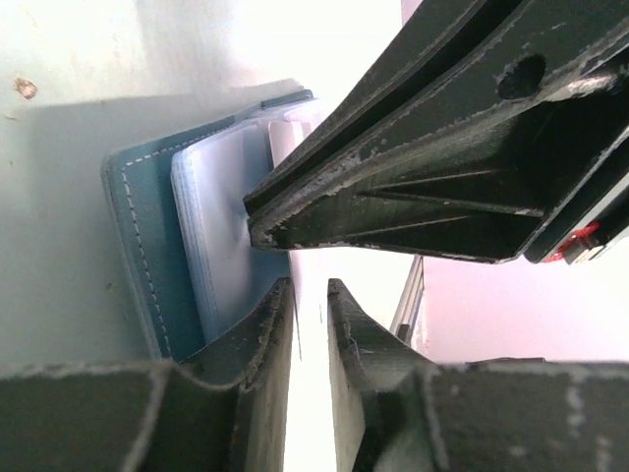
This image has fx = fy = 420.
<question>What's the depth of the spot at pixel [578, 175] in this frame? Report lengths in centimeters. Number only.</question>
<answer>9.8</answer>
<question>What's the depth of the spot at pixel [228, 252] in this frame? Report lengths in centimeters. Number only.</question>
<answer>11.9</answer>
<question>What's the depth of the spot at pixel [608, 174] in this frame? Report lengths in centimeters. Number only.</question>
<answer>9.7</answer>
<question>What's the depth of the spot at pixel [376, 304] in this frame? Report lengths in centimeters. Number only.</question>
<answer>38.3</answer>
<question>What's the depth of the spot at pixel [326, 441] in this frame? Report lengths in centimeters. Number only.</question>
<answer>25.2</answer>
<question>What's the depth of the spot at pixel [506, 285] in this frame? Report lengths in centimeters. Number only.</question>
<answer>66.8</answer>
